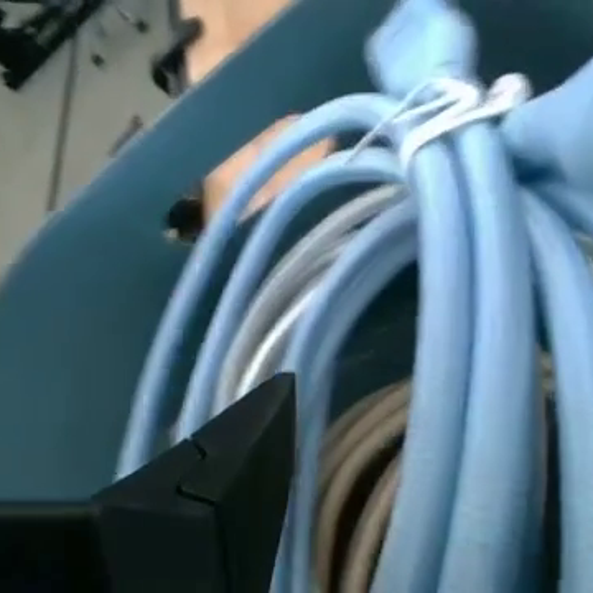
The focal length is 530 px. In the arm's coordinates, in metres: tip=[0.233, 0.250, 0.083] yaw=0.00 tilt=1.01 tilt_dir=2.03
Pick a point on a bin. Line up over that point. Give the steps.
Bin: at (25, 442)
Going straight down, the gripper lands at: (521, 467)
Gap right in the picture ≈ -0.113 m
Gap up in the picture ≈ 0.002 m
Picture right, in the arm's axes = (cos(yaw), sin(yaw)) = (cos(0.00), sin(0.00)) = (1.000, 0.000)
Picture up, in the arm's axes = (-sin(yaw), cos(yaw)) = (0.000, 1.000)
Move = gap right · picture right + gap up · picture up = -0.113 · (1.000, 0.000) + 0.002 · (0.000, 1.000) = (-0.113, 0.002) m
Goal = tip + move = (0.233, 0.250) + (-0.113, 0.002) = (0.120, 0.252) m
Distance to move = √((-0.113)² + 0.002²) = 0.113 m
Already lined up (within 0.02 m)? 0.113 ≥ 0.02, so no
